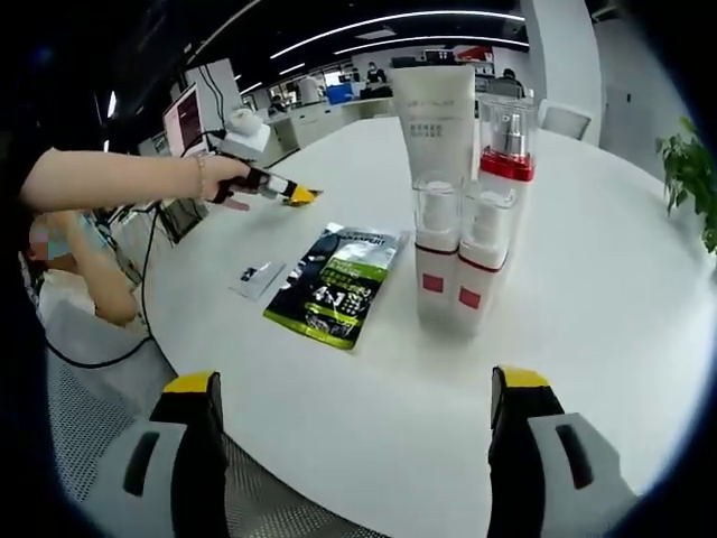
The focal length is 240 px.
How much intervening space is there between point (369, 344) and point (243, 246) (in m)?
0.278

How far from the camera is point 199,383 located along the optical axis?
0.082m

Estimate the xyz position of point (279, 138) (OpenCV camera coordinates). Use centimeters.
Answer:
(-125.8, -218.0, 336.5)

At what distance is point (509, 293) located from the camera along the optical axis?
194 millimetres

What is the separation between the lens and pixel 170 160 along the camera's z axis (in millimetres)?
215

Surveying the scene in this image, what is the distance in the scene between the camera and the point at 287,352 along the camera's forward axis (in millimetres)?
205

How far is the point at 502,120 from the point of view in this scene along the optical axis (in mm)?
103

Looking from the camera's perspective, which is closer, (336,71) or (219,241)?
(219,241)

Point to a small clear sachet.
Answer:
(255, 276)

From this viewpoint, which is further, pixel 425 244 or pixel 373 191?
pixel 373 191

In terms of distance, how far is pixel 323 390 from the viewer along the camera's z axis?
0.566 ft

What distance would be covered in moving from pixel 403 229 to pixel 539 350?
0.701 ft

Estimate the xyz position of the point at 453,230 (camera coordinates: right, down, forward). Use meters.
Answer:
(0.056, -0.022, 0.126)

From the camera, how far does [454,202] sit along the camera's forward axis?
118mm

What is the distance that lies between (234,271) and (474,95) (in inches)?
13.65

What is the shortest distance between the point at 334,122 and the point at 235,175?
253.6 centimetres

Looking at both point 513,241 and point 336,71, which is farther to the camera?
point 336,71

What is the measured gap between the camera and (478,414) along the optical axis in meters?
0.130
